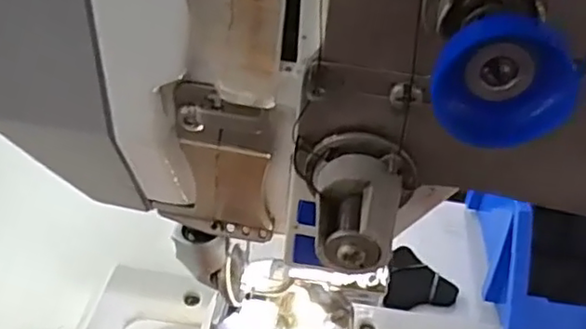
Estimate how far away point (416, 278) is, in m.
0.56
